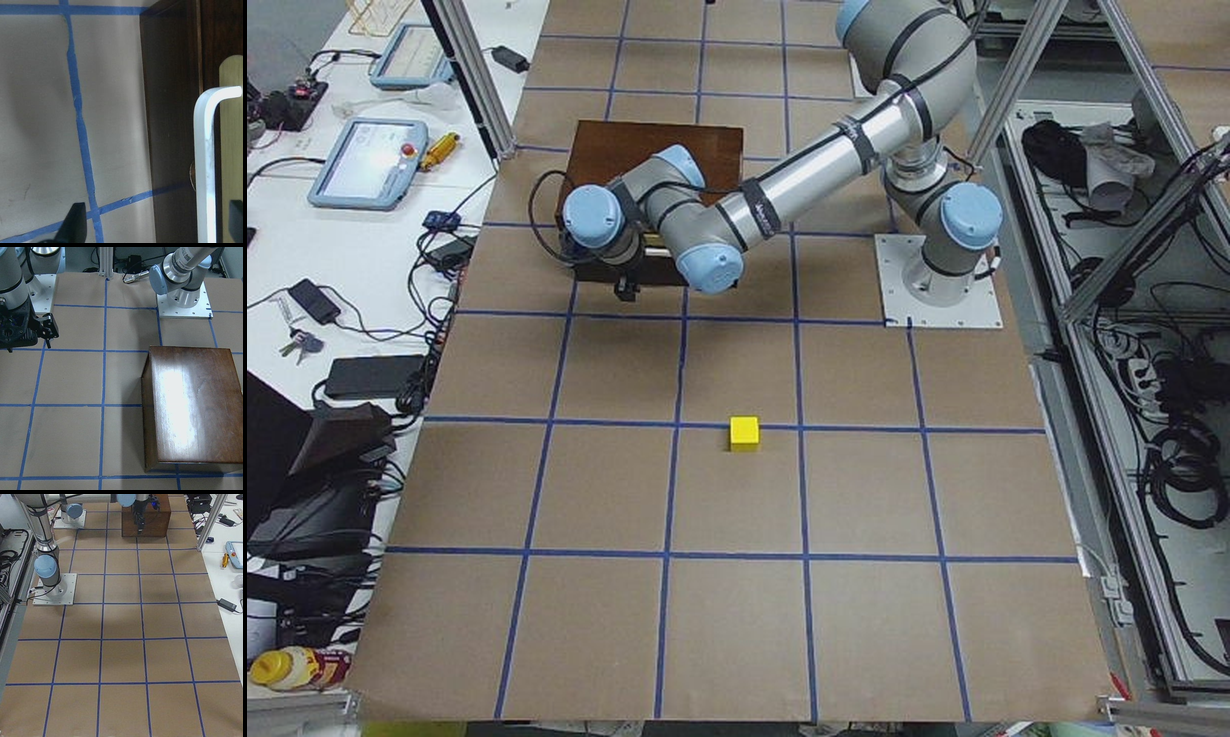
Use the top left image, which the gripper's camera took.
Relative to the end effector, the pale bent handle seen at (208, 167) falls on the right.
